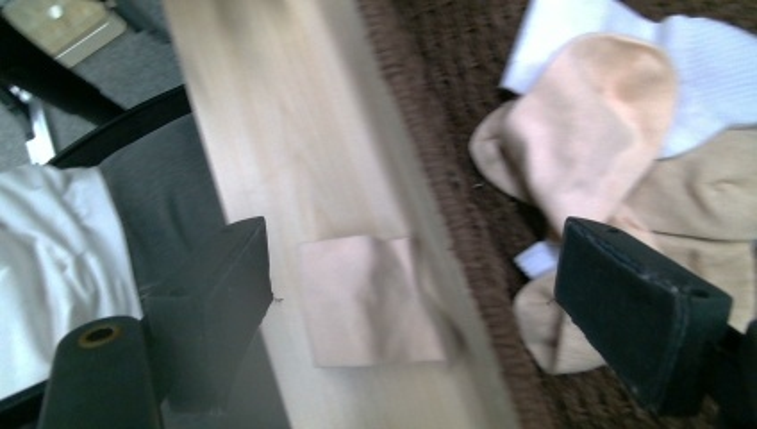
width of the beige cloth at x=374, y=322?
Roughly 8.6 cm.
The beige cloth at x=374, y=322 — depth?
Roughly 26.7 cm.
